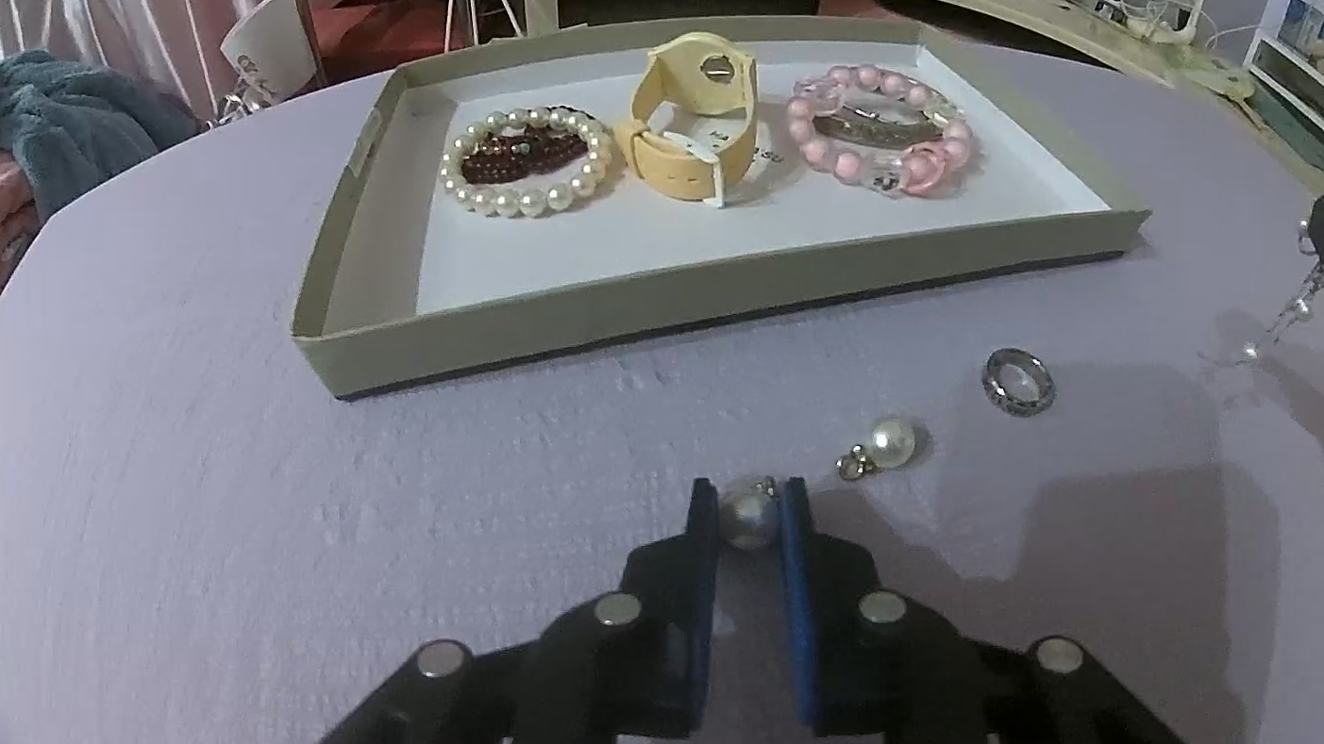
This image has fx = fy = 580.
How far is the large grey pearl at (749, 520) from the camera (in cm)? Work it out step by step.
True size ≈ 1.4 cm
Edges: (739, 489), (759, 549)
Apparent size = √((759 - 739)² + (549 - 489)²) = 63 px
Distance = focal length × true size / apparent size = 580 × 1.4 / 63 = 12.9 cm
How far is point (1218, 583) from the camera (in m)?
0.121
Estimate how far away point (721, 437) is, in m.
0.144
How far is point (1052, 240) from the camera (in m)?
0.183
